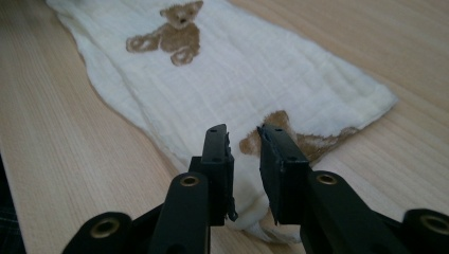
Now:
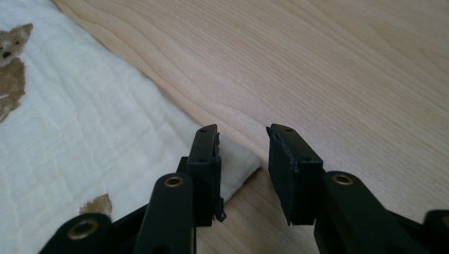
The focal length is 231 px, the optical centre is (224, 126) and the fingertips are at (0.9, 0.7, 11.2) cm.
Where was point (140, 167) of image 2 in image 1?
[306, 94]
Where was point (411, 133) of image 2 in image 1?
out of view
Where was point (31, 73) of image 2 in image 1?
[203, 33]
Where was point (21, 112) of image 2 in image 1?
[201, 58]
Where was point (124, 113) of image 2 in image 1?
[288, 59]
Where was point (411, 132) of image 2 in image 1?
out of view
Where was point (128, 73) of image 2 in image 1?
[287, 34]
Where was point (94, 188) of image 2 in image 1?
[272, 106]
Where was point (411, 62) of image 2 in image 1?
out of view
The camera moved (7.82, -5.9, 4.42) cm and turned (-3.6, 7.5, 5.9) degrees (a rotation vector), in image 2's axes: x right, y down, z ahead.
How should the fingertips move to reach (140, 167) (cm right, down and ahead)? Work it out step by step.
In image 1: (306, 94)
Lens distortion: small
Without the rotation = (306, 94) rotated by (3.6, -7.5, -5.9) degrees = (270, 74)
Parallax in x = 270 - 140 = 130 px
Pixels from centre = 270 - 224 = 46 px
Depth = (focal length * move right - pixels from centre * move ahead) / parallax = (231 * 7.82 - 46 * 4.42) / 130 = (1806.42 - 203.32) / 130 = 1603.1 / 130 = 12.3 cm
Right of the camera = (x - centre x) * depth / focal length = (140 - 224) * 12.3 / 231 = -4.5 cm
Down from the camera = (y - centre y) * depth / focal length = (167 - 126) * 12.3 / 231 = 2.2 cm
From the fingertips = (right, down, depth) - fingertips = (-4.5, 2.2, 12.3) - (0.9, 0.7, 11.2) = (-5.4, 1.5, 1.1) cm
If I closed now, would that point be between the fingertips? no
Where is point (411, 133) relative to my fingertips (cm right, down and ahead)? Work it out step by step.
In image 1: out of view, so can't triangulate
Estimated depth ~ 12.2 cm
Right of the camera = (x - centre x) * depth / focal length = (411 - 224) * 12.2 / 231 = 9.9 cm
Down from the camera = (y - centre y) * depth / focal length = (133 - 126) * 12.2 / 231 = 0.4 cm
From the fingertips = (right, down, depth) - fingertips = (9.9, 0.4, 12.2) - (0.9, 0.7, 11.2) = (9.0, -0.3, 1.0) cm
If I closed now, would that point be between the fingertips? no
